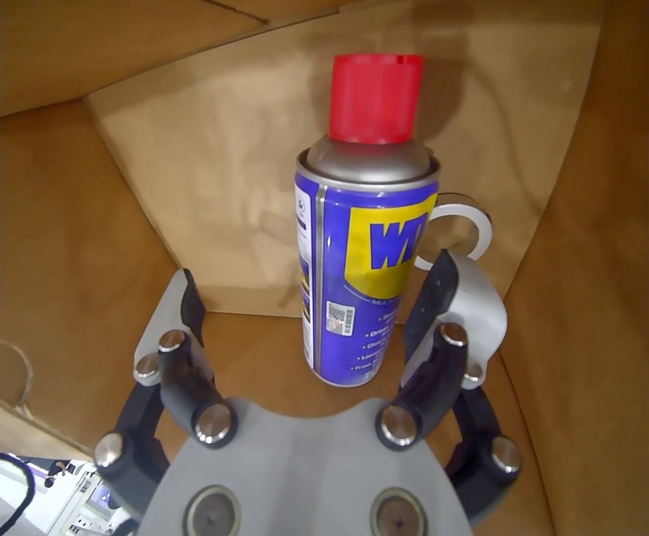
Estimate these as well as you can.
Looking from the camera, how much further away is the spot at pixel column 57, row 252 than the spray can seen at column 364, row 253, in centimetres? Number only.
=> 4.4
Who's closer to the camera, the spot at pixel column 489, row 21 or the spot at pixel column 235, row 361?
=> spot at pixel column 489, row 21
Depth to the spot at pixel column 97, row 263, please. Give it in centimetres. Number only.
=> 17.0
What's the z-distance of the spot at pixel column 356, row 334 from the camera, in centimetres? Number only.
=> 13.9
